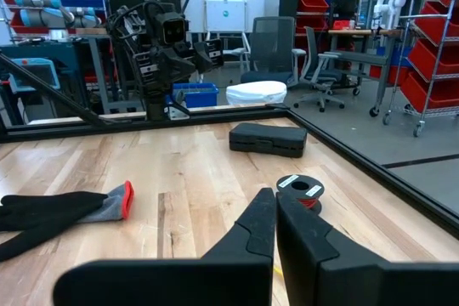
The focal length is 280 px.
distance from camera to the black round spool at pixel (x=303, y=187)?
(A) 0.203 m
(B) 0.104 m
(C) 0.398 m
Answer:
C
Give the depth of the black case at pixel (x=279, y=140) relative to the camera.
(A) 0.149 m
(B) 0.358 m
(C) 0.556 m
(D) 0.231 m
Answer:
C
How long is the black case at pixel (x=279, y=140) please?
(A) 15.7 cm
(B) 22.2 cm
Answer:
A
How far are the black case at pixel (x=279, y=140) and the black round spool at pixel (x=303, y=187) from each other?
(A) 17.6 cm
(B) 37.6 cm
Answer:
A
